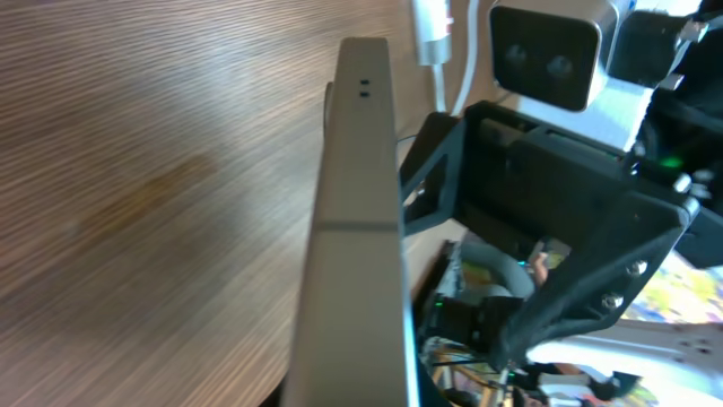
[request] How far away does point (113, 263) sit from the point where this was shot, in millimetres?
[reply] The camera is 189 millimetres from point (113, 263).
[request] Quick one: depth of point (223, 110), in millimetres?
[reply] 235 millimetres or so.
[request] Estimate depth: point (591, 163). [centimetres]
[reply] 15.0 centimetres.
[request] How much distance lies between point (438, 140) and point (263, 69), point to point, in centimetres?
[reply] Just about 15.0 centimetres.
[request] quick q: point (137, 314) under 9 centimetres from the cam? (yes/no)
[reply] no
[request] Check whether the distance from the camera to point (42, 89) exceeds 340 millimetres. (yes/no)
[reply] no
